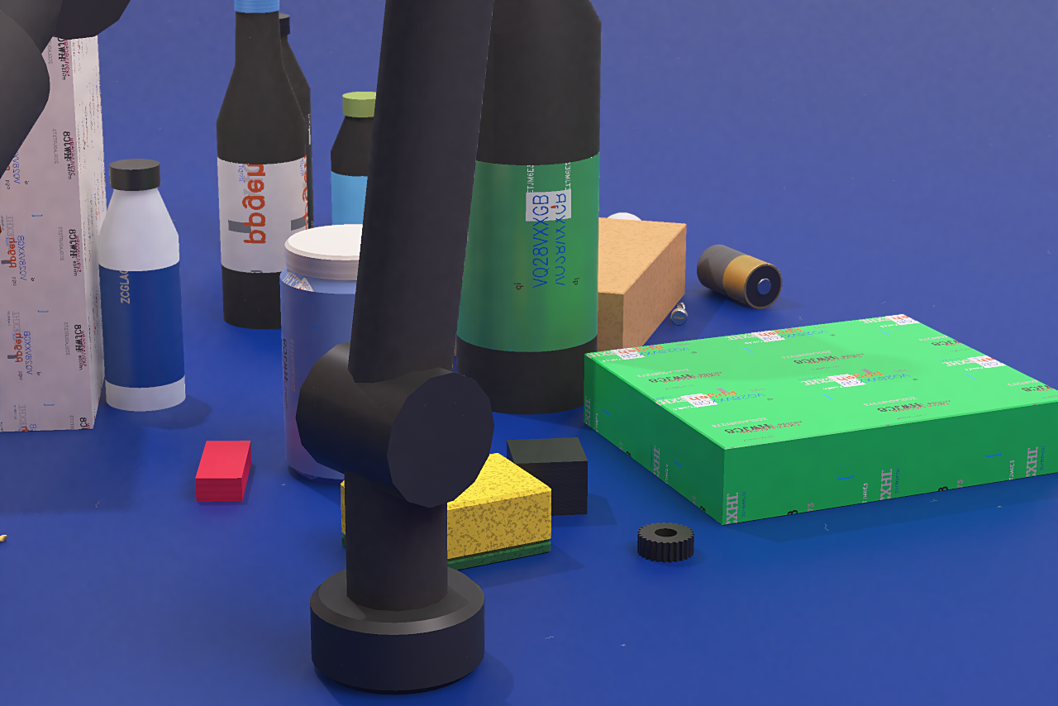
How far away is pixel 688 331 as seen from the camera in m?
1.563

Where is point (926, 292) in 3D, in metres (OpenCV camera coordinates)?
(0.288, -0.044, 1.658)

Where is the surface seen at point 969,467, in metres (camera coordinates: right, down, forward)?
(0.245, 0.064, 1.273)

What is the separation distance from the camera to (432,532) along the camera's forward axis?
1023 mm

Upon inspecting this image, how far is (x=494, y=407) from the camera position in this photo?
4.585ft

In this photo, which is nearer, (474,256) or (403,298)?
(403,298)

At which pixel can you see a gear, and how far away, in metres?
[665, 542], 1.169 metres

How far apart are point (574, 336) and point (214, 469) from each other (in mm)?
250

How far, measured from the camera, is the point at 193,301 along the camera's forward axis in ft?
5.347

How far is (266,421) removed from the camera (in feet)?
4.531

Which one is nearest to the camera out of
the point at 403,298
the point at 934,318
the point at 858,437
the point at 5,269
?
the point at 403,298

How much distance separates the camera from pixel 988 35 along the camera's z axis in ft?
8.959

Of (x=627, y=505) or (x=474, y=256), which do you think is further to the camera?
(x=474, y=256)

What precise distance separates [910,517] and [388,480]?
36.3 cm

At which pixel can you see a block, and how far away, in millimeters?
[223, 470], 1260 millimeters

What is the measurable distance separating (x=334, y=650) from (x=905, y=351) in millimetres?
485

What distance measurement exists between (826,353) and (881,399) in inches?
3.51

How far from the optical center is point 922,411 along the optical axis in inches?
49.80

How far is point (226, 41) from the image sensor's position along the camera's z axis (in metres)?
2.676
